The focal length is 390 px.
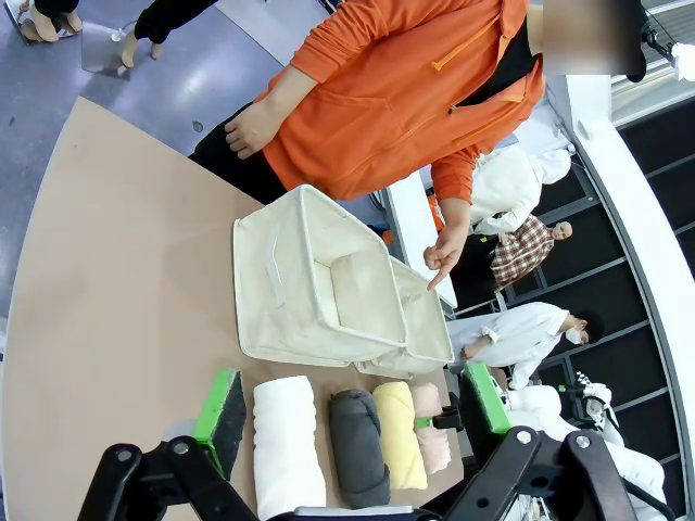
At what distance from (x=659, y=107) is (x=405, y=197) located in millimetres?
3756

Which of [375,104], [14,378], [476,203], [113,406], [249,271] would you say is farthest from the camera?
[476,203]

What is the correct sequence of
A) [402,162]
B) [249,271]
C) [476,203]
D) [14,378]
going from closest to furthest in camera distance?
1. [14,378]
2. [249,271]
3. [402,162]
4. [476,203]

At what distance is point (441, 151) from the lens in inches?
28.10

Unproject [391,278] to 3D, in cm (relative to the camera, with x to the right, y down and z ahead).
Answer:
(8.5, 2.2, 73.9)

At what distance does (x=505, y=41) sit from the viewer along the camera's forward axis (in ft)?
1.714

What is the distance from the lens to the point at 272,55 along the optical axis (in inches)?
109.79

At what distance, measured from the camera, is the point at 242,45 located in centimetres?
249.9

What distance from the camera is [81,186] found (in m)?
0.373

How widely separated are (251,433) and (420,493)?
53.4 centimetres

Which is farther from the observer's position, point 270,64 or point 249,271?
point 270,64

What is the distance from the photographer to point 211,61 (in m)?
2.074

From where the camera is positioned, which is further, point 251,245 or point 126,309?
point 251,245

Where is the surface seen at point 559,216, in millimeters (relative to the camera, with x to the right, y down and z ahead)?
(2311, -547, 3812)

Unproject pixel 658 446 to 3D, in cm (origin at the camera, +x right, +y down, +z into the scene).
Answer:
(305.5, 175.9, 266.1)

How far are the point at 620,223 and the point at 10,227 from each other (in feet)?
14.849

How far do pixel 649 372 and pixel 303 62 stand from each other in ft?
13.351

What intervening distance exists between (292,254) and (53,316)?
0.303 meters

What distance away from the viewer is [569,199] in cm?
378.3

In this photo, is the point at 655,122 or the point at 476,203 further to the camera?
the point at 655,122

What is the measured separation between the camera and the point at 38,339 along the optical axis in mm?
277

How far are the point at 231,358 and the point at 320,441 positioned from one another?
0.690 feet

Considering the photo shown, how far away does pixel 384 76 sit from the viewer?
0.574 m
